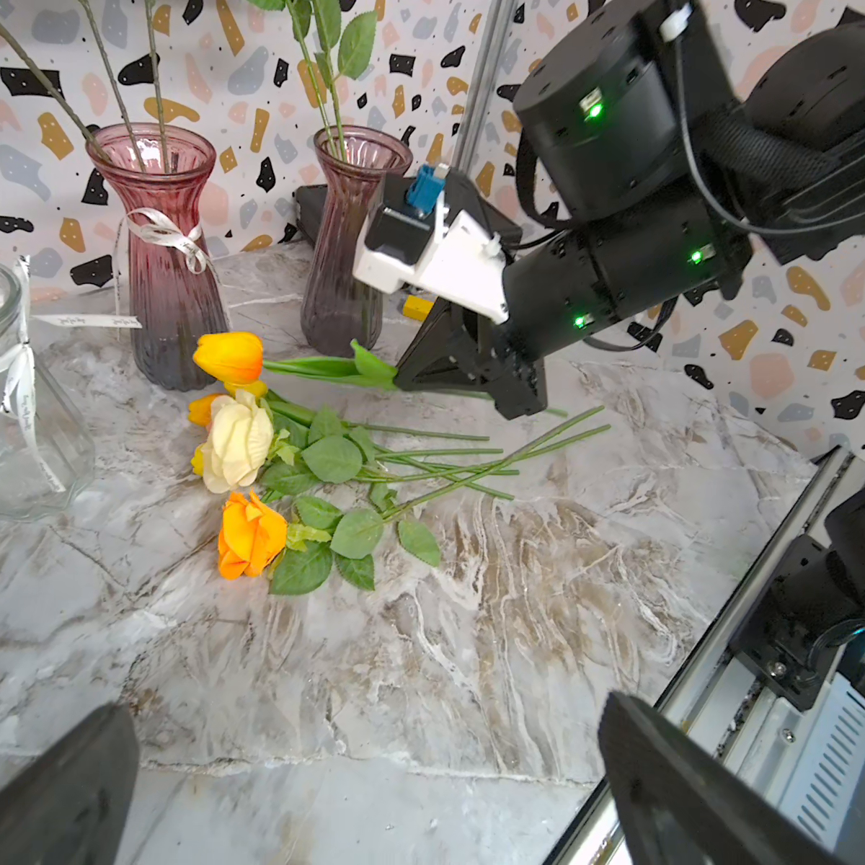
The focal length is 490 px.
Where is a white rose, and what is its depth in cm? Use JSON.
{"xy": [235, 452], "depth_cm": 40.2}
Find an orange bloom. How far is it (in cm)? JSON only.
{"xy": [254, 527], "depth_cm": 39.6}
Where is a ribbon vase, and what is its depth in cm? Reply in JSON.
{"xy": [158, 182], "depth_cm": 36.7}
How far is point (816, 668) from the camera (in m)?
0.435
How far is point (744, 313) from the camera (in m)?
0.689
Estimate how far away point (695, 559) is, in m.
0.507
